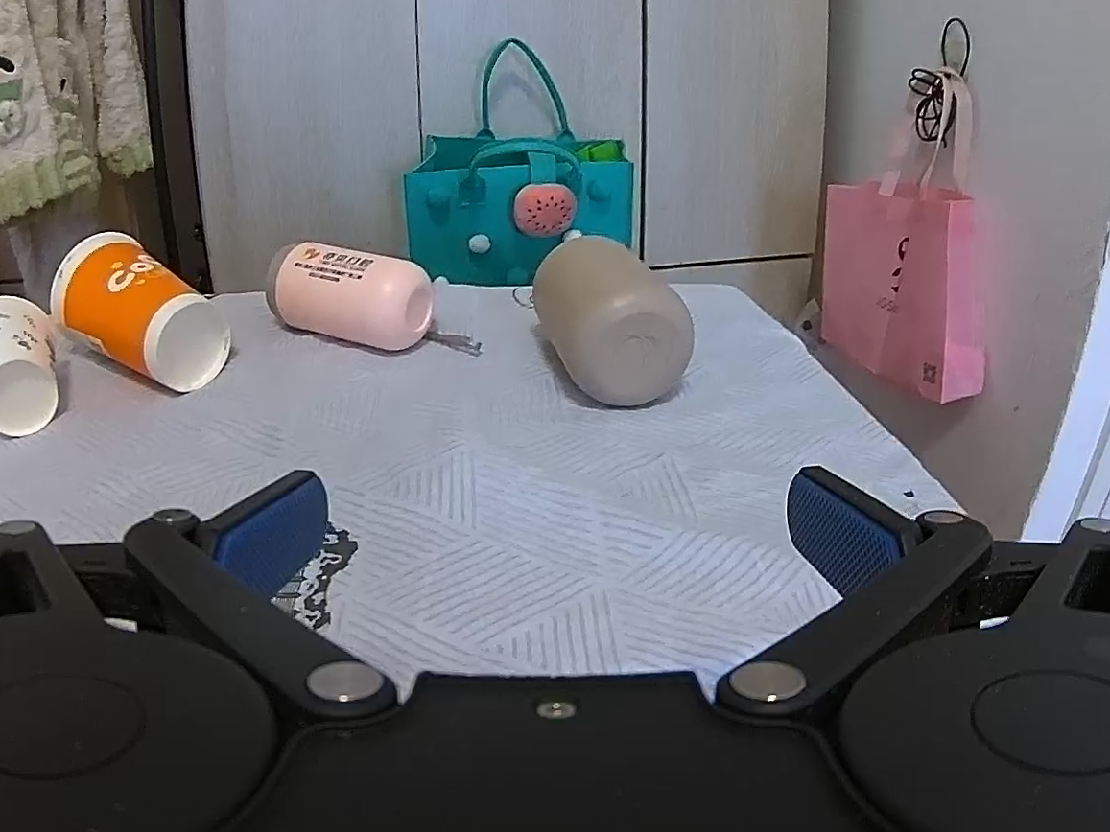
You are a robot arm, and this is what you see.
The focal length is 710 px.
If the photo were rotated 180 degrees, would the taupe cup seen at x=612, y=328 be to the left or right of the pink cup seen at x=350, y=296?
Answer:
left
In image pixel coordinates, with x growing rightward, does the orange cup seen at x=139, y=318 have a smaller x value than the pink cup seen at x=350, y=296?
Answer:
yes
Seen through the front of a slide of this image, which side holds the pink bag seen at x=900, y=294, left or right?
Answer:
right
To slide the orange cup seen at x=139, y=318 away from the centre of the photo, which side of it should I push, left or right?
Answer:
right
